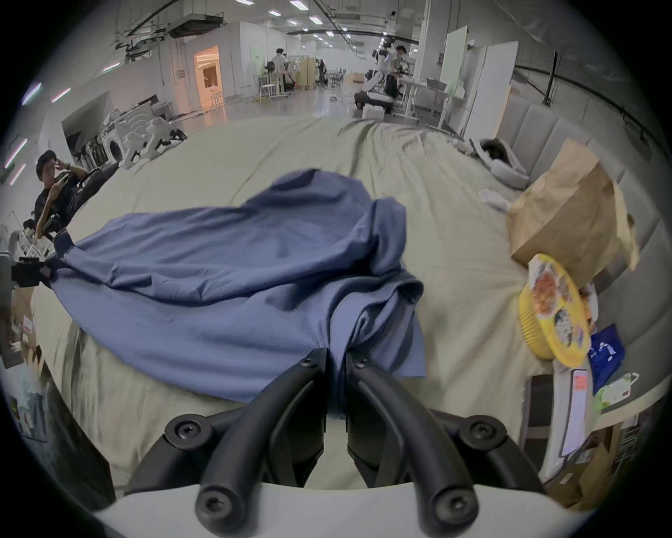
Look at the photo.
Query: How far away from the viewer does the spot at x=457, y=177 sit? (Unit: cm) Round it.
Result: 42 centimeters
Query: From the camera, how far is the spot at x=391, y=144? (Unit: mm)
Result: 494 millimeters
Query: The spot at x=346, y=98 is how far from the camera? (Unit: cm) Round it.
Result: 348 centimeters
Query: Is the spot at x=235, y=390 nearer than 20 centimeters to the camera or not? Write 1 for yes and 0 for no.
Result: 1
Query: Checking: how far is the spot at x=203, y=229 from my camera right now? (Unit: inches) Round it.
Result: 10 inches
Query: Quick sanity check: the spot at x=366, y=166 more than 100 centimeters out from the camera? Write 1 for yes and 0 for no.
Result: 0
